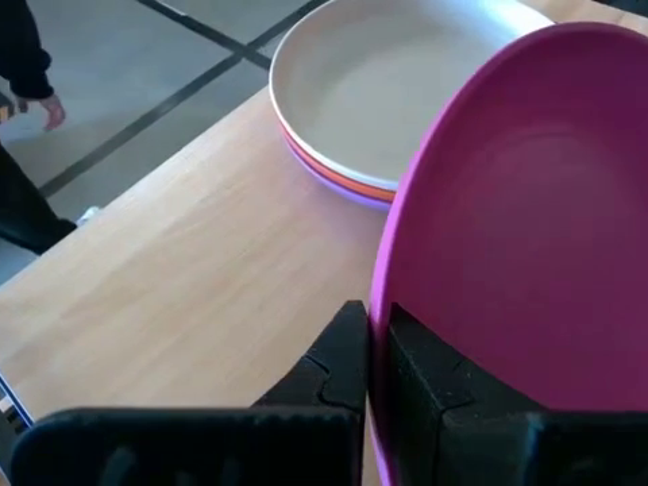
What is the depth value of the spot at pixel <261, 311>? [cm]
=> ~24.3 cm.
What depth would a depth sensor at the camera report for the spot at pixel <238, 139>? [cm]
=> ~31.8 cm.
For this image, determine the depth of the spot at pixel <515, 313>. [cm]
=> ~13.1 cm.
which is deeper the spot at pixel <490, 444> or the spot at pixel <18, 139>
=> The spot at pixel <18, 139>.
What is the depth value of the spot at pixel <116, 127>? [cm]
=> ~181.3 cm.
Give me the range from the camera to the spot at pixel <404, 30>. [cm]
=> ~33.5 cm.
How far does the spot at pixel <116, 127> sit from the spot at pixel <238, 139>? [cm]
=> ~173.6 cm.
